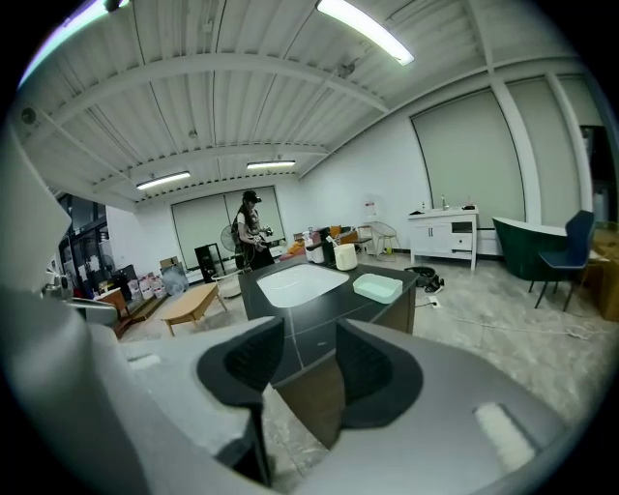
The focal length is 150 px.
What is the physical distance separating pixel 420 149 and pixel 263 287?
316.2cm

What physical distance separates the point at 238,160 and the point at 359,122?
2931mm

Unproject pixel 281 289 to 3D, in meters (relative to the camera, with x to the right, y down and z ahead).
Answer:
(-0.117, 0.165, 0.547)

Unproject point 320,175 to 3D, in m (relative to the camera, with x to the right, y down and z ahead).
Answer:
(0.265, -2.222, 4.241)

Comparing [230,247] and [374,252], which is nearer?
[374,252]

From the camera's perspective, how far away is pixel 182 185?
3.108 m

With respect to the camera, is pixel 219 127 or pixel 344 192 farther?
pixel 344 192

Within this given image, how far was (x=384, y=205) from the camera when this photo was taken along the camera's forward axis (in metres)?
2.838

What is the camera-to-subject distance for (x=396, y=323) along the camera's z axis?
33.4cm

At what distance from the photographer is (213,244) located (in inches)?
145.59

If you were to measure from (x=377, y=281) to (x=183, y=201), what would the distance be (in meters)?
5.292

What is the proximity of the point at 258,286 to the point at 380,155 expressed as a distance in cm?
330.4

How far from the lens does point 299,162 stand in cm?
421.1

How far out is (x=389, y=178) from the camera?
258.4cm

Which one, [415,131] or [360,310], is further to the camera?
[415,131]

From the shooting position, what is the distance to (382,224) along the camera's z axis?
2.913 meters

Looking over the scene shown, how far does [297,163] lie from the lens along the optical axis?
13.985 feet

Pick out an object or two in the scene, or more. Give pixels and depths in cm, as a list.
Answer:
- tray (377,285): 36.9 cm
